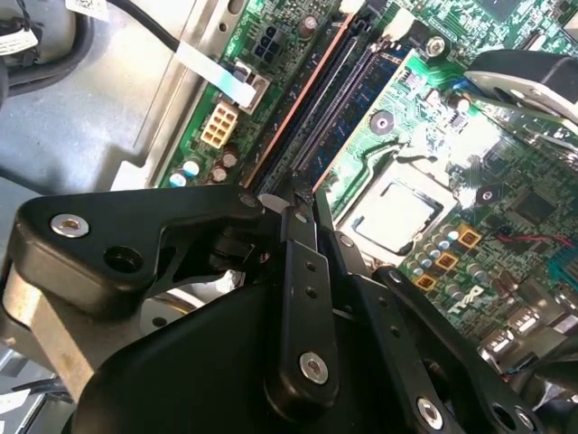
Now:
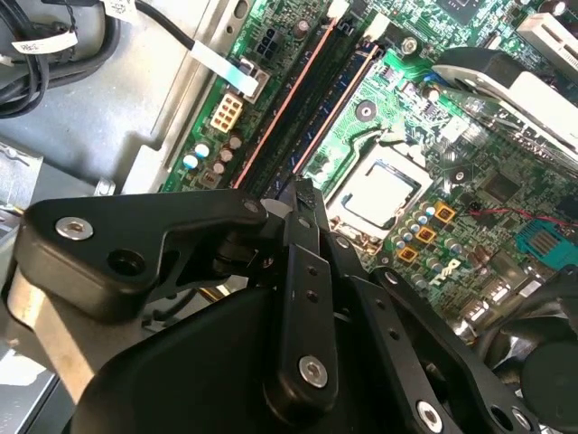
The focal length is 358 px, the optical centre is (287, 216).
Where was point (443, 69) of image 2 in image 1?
[480, 76]
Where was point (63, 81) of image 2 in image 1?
[29, 88]
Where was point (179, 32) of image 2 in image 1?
[161, 30]
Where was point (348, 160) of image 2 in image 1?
[360, 178]
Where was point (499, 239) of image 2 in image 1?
[529, 264]
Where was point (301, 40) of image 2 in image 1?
[307, 40]
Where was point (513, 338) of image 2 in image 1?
[548, 383]
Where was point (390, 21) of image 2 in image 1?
[415, 17]
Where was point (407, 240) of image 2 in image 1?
[426, 267]
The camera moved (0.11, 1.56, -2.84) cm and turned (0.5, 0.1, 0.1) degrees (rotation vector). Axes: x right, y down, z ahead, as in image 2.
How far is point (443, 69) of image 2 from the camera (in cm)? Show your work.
Same point in image 1: (480, 76)
Lens distortion: small
Corrected for the turn = (480, 76) rotated by (-0.5, -0.1, -0.1) degrees = (478, 79)
Disparity in x = 478 − 443 = 35 px
Pixels from centre = 478 − 287 = 191 px
Depth = (focal length × move right − pixels from centre × move ahead) ÷ disparity = (358 × 0.11 − 191 × (-2.84)) ÷ 35 = (39.38 − (-542.44)) ÷ 35 = 581.82 ÷ 35 = 16.6 cm
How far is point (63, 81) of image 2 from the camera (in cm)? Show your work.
Same point in image 1: (29, 88)
Lens distortion: small
Corrected for the turn = (29, 88) rotated by (-0.5, -0.1, -0.1) degrees = (29, 92)
Disparity in x = 29 − 63 = -34 px
Pixels from centre = 29 − 287 = -258 px
Depth = (focal length × move right − pixels from centre × move ahead) ÷ disparity = (358 × 0.11 − (-258) × (-2.84)) ÷ (-34) = (39.38 − 732.72) ÷ (-34) = -693.34 ÷ (-34) = 20.4 cm
